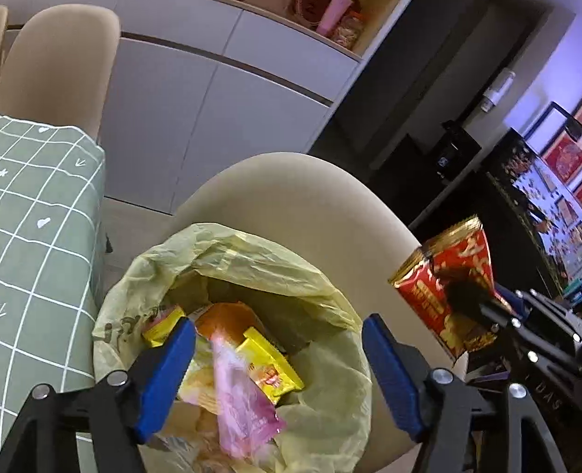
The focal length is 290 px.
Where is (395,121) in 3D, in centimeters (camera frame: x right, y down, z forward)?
(102.5, -112.3, 250.1)

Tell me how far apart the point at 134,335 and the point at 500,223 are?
1745 mm

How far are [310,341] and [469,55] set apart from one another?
2.956 meters

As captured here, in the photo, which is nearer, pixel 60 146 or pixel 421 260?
pixel 421 260

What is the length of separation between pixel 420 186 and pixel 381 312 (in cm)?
170.8

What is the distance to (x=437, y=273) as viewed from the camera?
0.522 ft

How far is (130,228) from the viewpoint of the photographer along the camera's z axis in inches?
43.41

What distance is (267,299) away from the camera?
10.97 inches

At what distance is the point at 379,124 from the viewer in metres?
2.640

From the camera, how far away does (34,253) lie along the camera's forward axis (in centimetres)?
17.4

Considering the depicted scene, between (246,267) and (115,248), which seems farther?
(115,248)

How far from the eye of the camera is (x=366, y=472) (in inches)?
8.99

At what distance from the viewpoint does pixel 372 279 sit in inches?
10.57

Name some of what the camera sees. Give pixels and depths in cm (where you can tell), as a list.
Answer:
- orange packet (225, 317): 26.0 cm
- cream upholstered chair (317, 196): 28.6 cm
- pink translucent plastic wrapper (243, 396)
- pale yellow plastic bin bag (234, 372)

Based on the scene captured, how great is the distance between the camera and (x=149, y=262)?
0.190 meters

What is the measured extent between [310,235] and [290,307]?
0.076m

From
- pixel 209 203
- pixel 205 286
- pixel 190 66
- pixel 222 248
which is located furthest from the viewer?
pixel 190 66

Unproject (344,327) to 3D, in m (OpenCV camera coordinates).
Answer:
(0.052, 0.086, 0.261)
